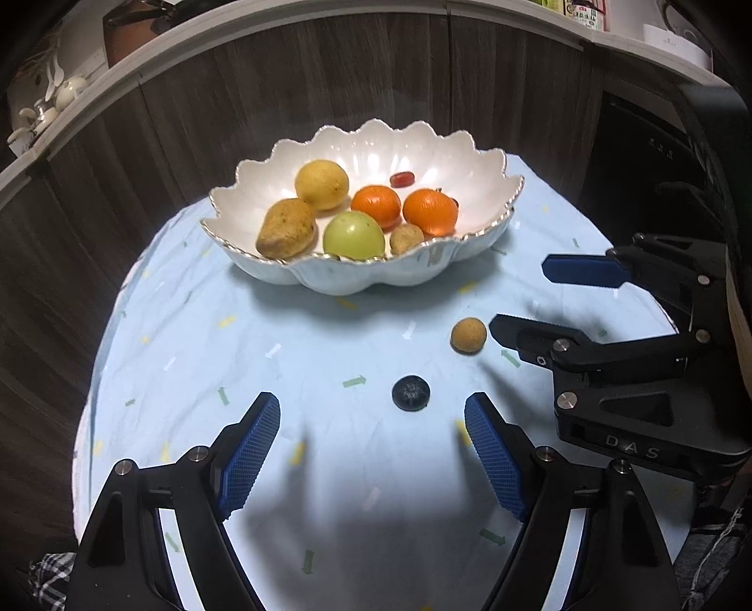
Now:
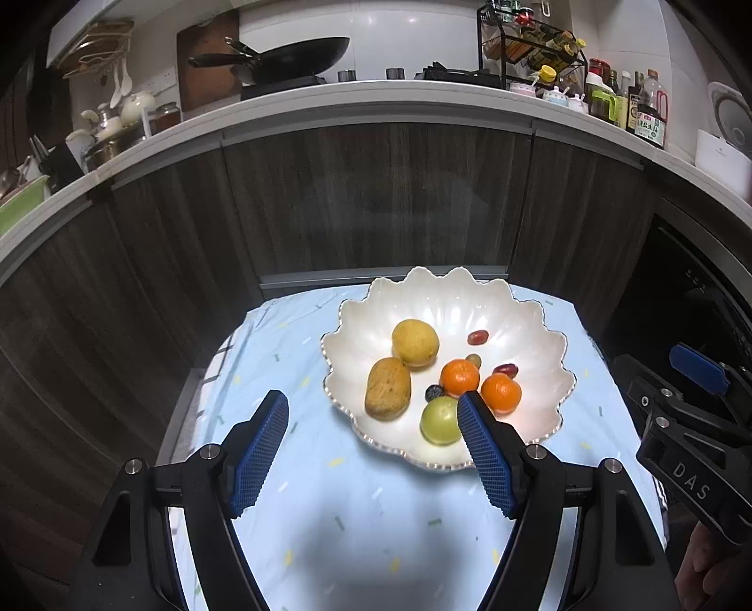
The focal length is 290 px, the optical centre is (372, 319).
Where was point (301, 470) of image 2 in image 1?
[189, 339]
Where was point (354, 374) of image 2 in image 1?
[251, 225]
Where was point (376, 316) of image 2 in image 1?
[279, 173]
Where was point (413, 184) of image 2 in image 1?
[327, 74]
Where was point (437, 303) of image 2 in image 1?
[351, 153]
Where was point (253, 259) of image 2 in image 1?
[181, 185]
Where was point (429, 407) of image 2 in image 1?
[329, 225]
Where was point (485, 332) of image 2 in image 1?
[410, 173]
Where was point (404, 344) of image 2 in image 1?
[304, 180]
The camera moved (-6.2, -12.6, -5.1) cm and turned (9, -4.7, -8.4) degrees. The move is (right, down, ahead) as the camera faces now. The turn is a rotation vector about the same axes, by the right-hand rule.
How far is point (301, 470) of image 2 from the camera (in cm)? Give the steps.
Match in image 1: (189, 339)
Lens distortion: too large to triangulate
Depth by eye ≈ 26.0 cm
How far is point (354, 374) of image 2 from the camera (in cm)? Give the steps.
Match in image 1: (251, 225)
Lens distortion: too large to triangulate
Depth by eye ≈ 32.5 cm
